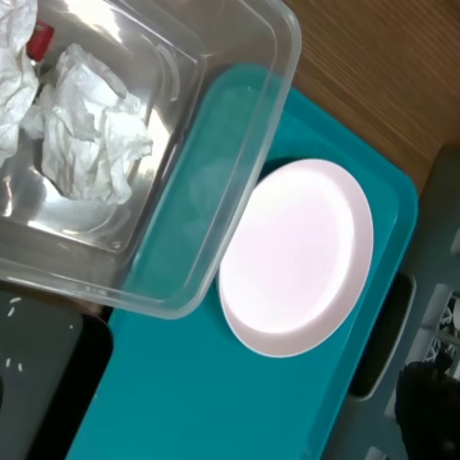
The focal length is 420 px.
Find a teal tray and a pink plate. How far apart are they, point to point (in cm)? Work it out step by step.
Teal tray: at (197, 400), depth ≈ 37.9 cm
Pink plate: at (294, 268), depth ≈ 41.0 cm
Difference in the image plane ≈ 15.2 cm
Depth difference = 41.0 − 37.9 = 3.1 cm
Distance = √(difference in the image plane² + depth difference²) = √(15.2² + 3.1²) = 15.5 cm
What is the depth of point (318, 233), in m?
0.417
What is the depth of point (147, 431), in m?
0.357
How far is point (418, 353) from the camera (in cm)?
43.9
